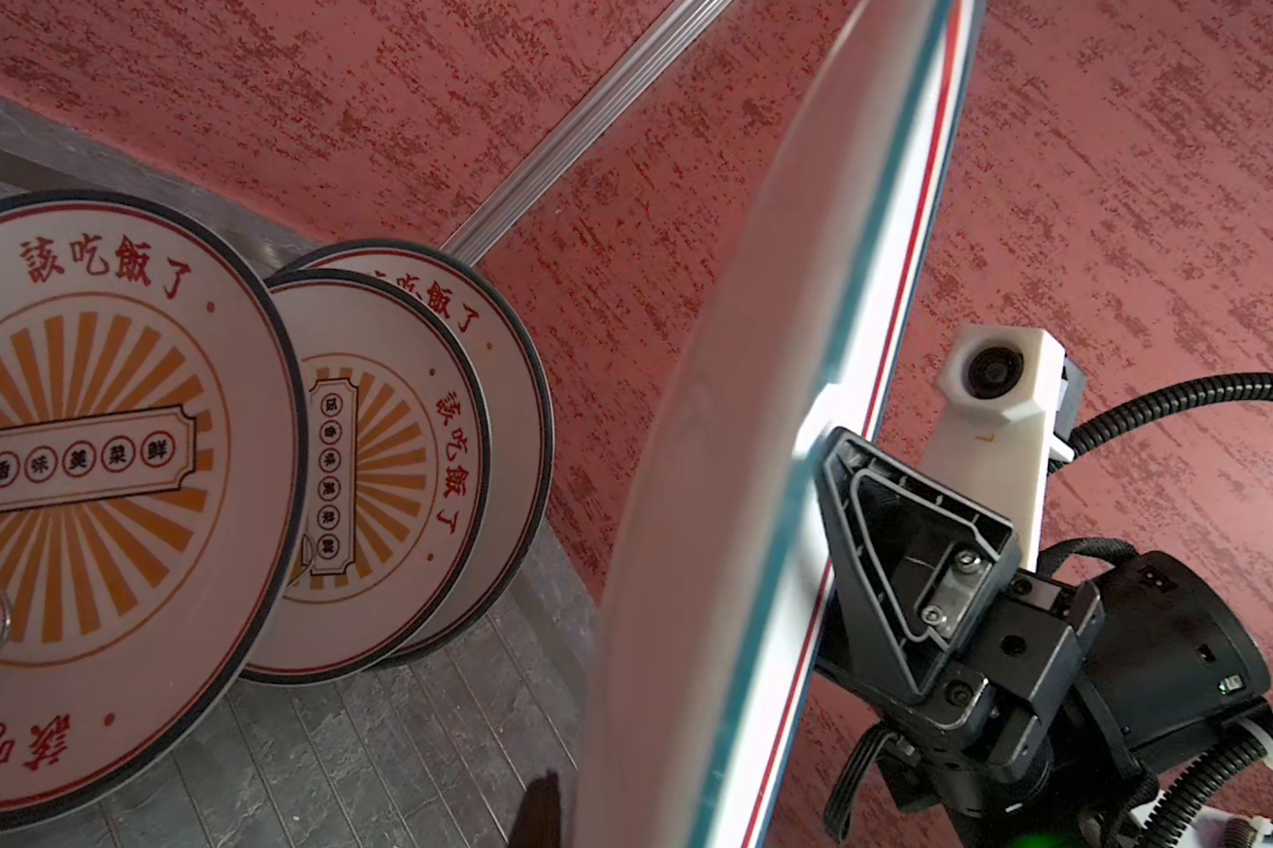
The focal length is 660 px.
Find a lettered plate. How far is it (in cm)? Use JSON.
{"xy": [394, 391], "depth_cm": 31.8}
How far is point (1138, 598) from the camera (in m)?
0.256
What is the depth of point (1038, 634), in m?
0.201
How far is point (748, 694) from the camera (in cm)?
6.1
